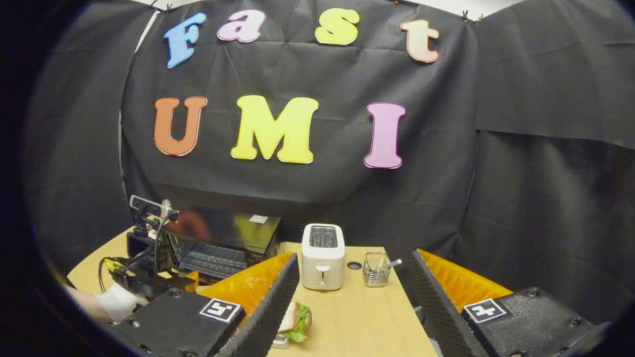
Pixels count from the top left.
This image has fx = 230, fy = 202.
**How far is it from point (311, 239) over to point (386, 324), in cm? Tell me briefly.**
Around 34.3 cm, point to point.

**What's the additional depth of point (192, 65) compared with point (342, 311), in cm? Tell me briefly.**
29.4 cm more distance.

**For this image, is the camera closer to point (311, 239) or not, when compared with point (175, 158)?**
yes

